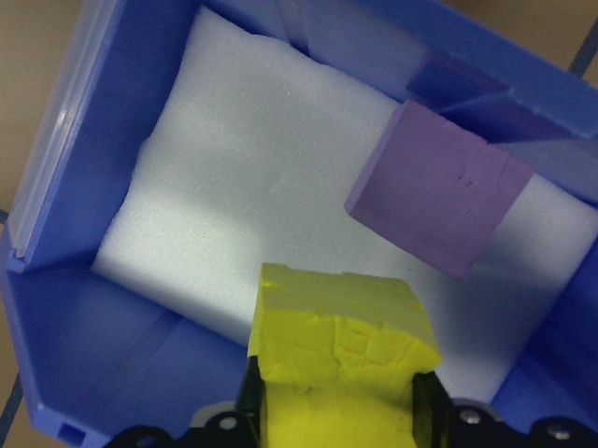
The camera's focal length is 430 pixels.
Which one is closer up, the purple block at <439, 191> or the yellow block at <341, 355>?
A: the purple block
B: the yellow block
B
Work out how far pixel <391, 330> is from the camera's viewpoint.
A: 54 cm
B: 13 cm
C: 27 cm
B
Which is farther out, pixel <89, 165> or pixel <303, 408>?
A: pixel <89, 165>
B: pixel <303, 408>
A
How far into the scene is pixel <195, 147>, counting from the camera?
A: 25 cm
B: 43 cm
A
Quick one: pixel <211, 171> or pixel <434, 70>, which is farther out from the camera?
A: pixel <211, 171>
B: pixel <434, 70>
A
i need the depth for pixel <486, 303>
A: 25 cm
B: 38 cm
A
